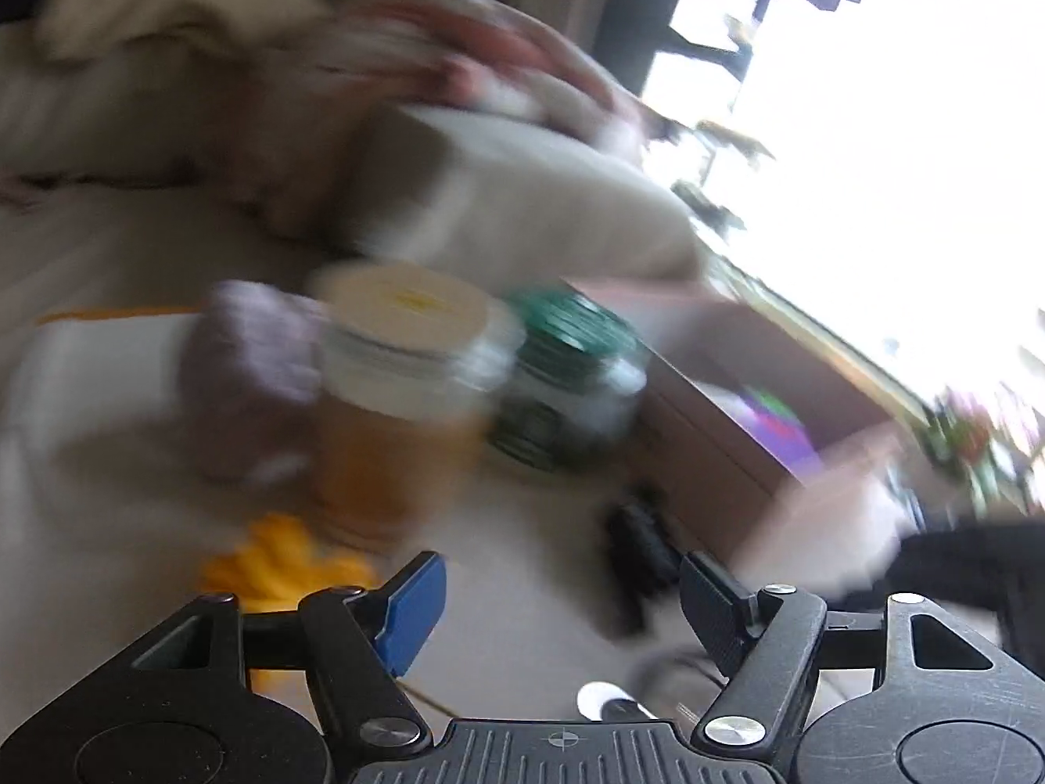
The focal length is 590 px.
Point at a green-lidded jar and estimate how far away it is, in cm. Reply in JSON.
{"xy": [569, 400], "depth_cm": 27.5}
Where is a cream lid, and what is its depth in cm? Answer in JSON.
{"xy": [409, 307], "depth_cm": 20.0}
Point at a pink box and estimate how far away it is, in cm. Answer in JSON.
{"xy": [722, 481], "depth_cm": 29.3}
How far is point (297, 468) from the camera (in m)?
0.251
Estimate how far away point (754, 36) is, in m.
2.220
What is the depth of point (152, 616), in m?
0.165
